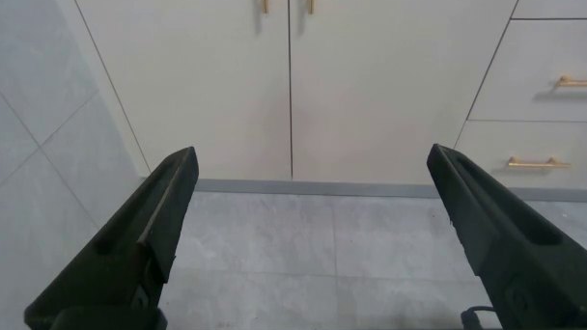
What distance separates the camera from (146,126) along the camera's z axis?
0.791 meters

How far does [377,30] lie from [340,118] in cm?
21.6

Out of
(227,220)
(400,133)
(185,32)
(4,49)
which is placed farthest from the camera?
(227,220)

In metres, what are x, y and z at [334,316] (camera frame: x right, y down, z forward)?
(0.103, 0.378, 0.775)

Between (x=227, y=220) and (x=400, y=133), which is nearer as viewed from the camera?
(x=400, y=133)

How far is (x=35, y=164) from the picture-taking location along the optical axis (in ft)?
1.756

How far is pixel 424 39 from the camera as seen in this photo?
2.061 ft

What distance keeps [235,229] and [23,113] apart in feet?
1.930

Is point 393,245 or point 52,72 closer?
point 52,72

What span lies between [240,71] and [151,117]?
0.871 feet

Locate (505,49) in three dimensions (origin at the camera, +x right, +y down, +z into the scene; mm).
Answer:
(434, -236, 641)

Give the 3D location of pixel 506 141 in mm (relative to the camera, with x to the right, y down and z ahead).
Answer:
(550, -61, 806)

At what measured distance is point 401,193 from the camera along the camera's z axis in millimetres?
1023

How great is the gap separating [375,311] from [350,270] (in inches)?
4.70

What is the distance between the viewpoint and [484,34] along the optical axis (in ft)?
2.035

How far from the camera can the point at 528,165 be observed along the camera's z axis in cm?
84.2

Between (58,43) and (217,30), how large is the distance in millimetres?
297

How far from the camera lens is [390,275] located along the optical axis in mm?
847

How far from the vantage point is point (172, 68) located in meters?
0.679

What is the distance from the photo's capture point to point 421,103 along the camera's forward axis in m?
0.732

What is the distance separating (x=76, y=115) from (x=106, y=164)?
146 millimetres

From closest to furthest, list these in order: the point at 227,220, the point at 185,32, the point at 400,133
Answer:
the point at 185,32, the point at 400,133, the point at 227,220

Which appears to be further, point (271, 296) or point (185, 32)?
point (271, 296)
